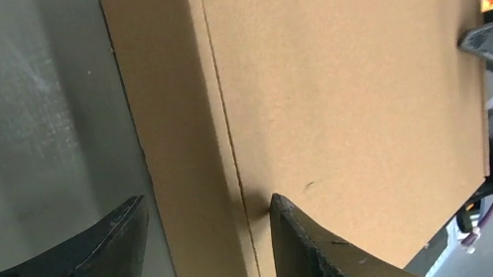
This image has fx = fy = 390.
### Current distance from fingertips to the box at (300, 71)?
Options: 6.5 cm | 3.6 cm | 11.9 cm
6.5 cm

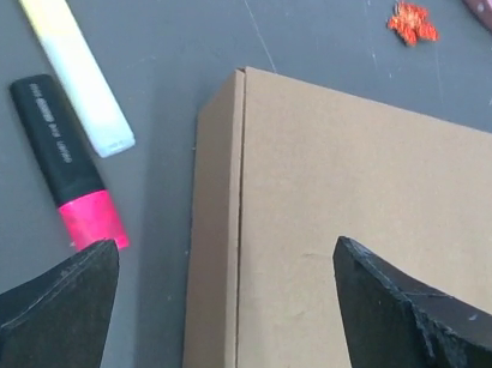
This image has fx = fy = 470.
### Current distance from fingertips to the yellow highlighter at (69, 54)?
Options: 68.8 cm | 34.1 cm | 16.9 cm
16.9 cm

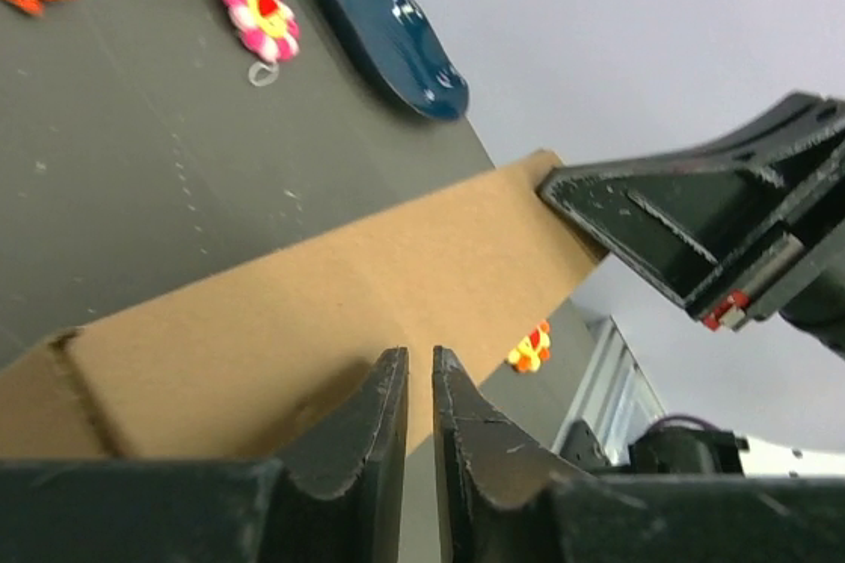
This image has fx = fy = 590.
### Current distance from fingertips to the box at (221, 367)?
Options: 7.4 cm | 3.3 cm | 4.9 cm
4.9 cm

